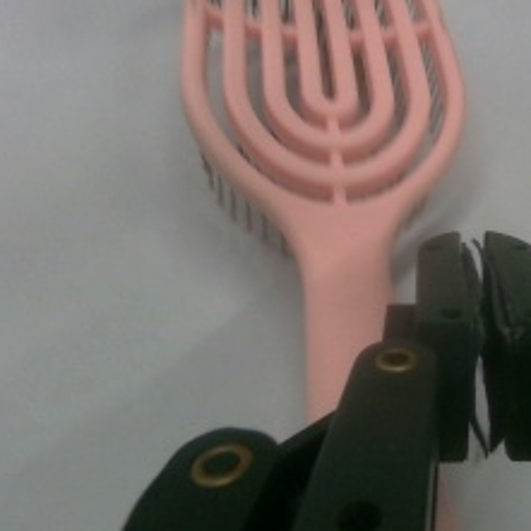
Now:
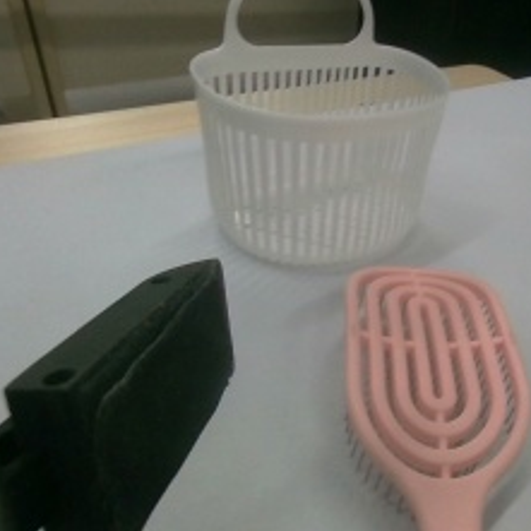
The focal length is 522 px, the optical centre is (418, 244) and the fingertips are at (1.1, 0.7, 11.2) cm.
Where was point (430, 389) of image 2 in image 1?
[319, 89]
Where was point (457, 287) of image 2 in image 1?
out of view
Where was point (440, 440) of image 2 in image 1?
[332, 154]
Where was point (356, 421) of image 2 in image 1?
[200, 128]
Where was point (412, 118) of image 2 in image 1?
out of view
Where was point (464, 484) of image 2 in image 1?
[366, 208]
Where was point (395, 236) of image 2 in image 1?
out of view
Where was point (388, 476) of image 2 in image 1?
[252, 201]
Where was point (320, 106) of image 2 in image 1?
out of view
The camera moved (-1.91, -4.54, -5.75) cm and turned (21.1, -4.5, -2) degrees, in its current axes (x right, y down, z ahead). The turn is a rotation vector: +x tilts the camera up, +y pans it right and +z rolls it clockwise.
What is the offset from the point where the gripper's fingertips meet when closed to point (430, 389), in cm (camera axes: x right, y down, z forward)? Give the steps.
Match in image 1: (319, 89)
Lens distortion: small
With the camera's turn undone = (319, 89) rotated by (-21.1, 4.5, 2) degrees = (366, 284)
Parallax in y = 284 - 389 = -105 px
Pixels from centre = 284 - 244 = 40 px
Depth = (focal length * move down - pixels from centre * move ahead) / parallax = (522 * (-4.54) - 40 * (-5.75)) / (-105) = (-2369.88 - (-230)) / (-105) = -2139.88 / (-105) = 20.4 cm
Right of the camera = (x - centre x) * depth / focal length = (430 - 418) * 20.4 / 522 = 0.5 cm
Down from the camera = (y - centre y) * depth / focal length = (389 - 244) * 20.4 / 522 = 5.7 cm
Offset = (right, down, depth) - fingertips = (0.5, 5.7, 20.4) - (1.1, 0.7, 11.2) = (-0.6, 5.0, 9.2) cm
Between the fingers? no
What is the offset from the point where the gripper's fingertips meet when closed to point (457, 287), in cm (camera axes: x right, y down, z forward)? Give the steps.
Match in image 1: out of view, so can't triangulate
Depth by eye ~ 25.4 cm
Right of the camera = (x - centre x) * depth / focal length = (457 - 418) * 25.4 / 522 = 1.9 cm
Down from the camera = (y - centre y) * depth / focal length = (287 - 244) * 25.4 / 522 = 2.1 cm
Offset = (right, down, depth) - fingertips = (1.9, 2.1, 25.4) - (1.1, 0.7, 11.2) = (0.8, 1.4, 14.2) cm
Between the fingers? no
